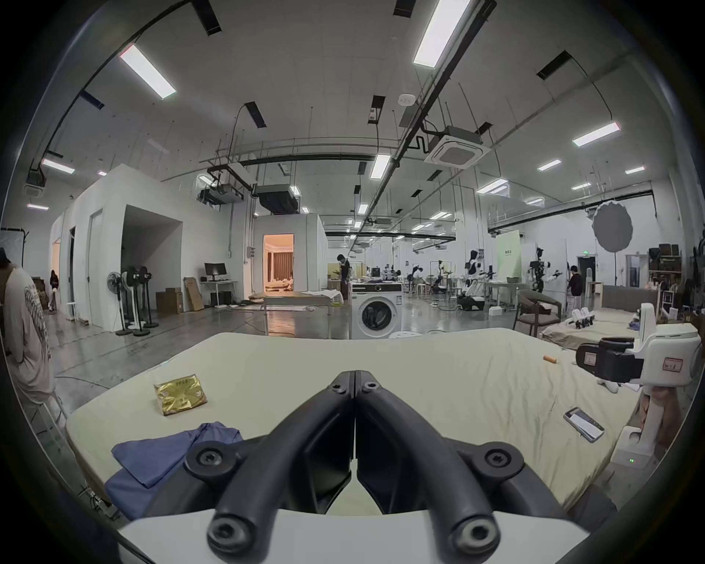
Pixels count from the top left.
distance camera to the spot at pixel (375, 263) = 8.66 metres
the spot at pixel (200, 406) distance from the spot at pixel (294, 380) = 0.35 metres
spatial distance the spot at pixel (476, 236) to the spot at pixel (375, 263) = 4.22 metres
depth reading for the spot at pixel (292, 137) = 5.38 metres
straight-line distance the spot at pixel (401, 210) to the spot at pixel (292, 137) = 5.94 metres
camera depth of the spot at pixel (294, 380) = 0.69 metres
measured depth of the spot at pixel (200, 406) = 0.43 metres
